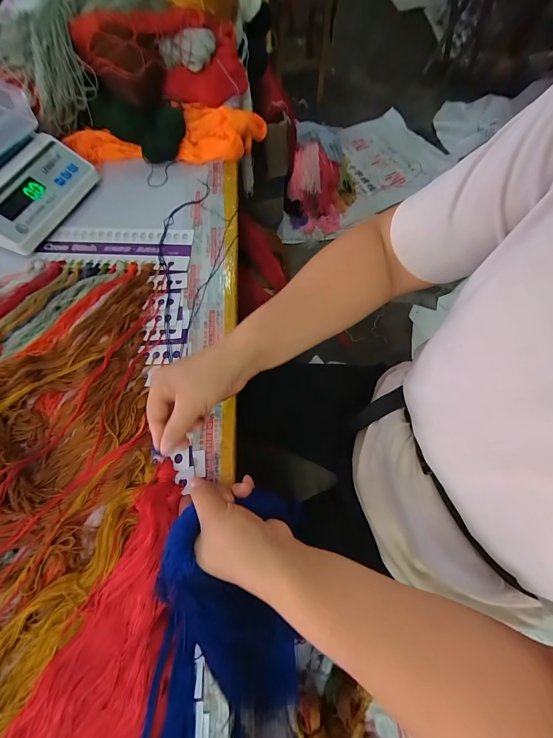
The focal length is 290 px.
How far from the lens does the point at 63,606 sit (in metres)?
0.267

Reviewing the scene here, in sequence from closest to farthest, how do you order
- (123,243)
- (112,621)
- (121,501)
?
1. (112,621)
2. (121,501)
3. (123,243)

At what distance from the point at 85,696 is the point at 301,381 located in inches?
17.03

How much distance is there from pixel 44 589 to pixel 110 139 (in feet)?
2.147

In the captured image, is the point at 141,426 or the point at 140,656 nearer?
the point at 140,656

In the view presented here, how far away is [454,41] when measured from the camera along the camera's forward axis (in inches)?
62.34

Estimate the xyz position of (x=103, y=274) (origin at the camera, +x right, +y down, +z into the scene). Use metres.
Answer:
(-0.256, -0.140, 0.433)

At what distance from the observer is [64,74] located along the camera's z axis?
45.1cm

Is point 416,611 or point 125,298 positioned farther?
point 125,298

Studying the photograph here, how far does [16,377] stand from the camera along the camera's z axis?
341 millimetres

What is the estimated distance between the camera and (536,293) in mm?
185

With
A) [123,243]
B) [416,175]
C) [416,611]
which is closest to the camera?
[416,611]

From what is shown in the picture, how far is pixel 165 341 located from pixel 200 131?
408 millimetres

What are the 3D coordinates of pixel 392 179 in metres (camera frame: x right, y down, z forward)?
(0.538, -0.878, 1.355)

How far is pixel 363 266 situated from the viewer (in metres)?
0.313

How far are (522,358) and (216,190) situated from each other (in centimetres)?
52.4

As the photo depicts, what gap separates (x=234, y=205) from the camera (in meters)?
0.499

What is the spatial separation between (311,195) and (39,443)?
1260mm

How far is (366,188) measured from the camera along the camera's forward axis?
52.13 inches

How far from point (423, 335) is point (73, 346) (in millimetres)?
1057

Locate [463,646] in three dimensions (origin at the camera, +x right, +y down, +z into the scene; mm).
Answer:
(137, 203, 215)

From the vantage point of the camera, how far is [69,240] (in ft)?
1.536
